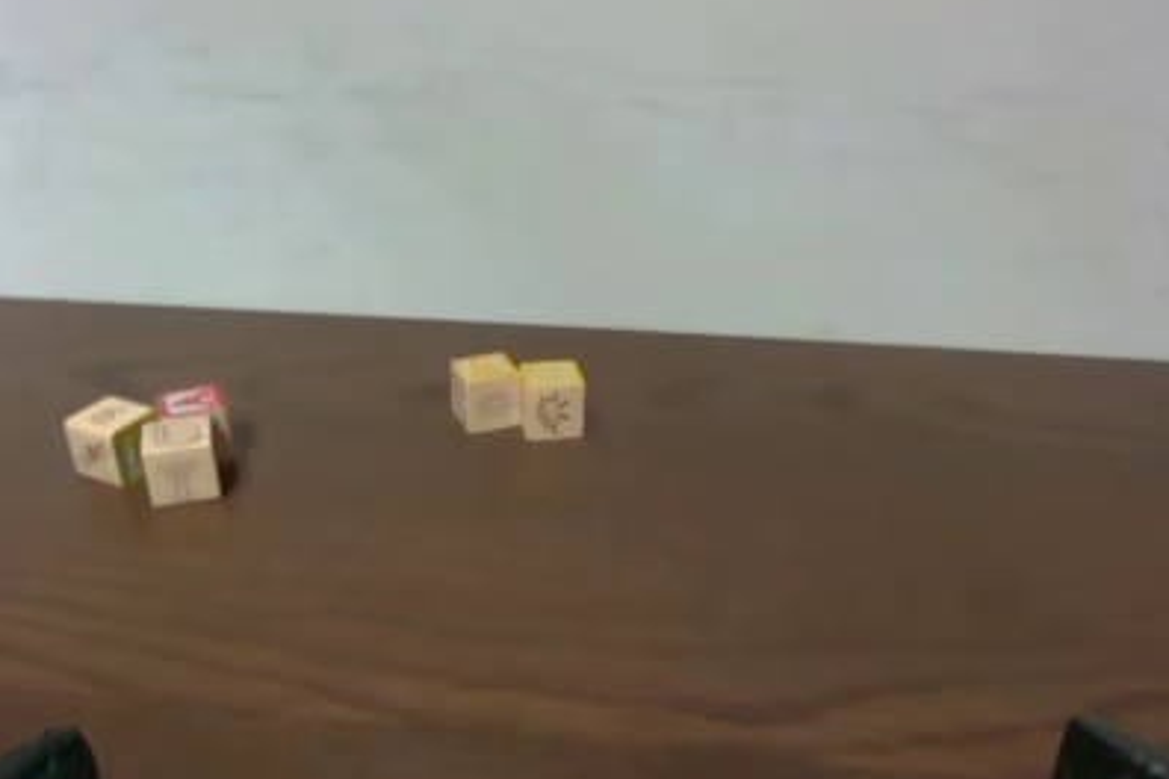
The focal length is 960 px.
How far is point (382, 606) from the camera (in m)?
0.376
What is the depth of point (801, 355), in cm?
58.0
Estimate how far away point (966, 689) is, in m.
0.340
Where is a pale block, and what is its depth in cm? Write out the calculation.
Location: (488, 388)
Edge pixels: (481, 355), (491, 428)
Span in pixels = √((491 − 481)² + (428 − 355)²) = 74 px
Actual span ≈ 3.8 cm
Depth = focal length × actual span ÷ span in pixels = 960 × 3.8 ÷ 74 = 49.3 cm
